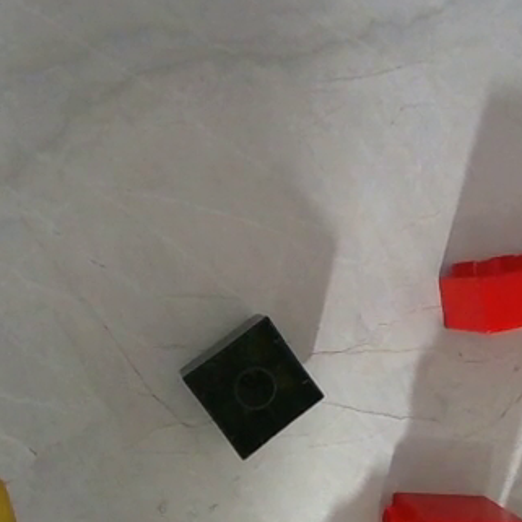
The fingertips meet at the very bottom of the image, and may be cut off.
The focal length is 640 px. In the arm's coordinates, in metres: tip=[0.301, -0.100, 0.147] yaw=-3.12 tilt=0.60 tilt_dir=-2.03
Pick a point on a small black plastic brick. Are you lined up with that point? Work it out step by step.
Small black plastic brick: pixel (249, 381)
Spot straight below the gripper: (222, 409)
Offset right in the picture ≈ 0.009 m
Offset up in the picture ≈ 0.009 m
Picture right, in the arm's axes = (cos(yaw), sin(yaw)) = (cos(-3.12), sin(-3.12)) = (-1.000, -0.022)
Picture up, in the arm's axes = (-sin(yaw), cos(yaw)) = (0.022, -1.000)
Move = offset right × picture right + offset up × picture up = 0.009 × (-1.000, -0.022) + 0.009 × (0.022, -1.000) = (-0.009, -0.009) m
Goal = tip + move = (0.301, -0.100) + (-0.009, -0.009) = (0.292, -0.109) m
Length of the move = √((-0.009)² + (-0.009)²) = 0.013 m
Lined up (within 0.02 m)? 0.013 < 0.02, so yes
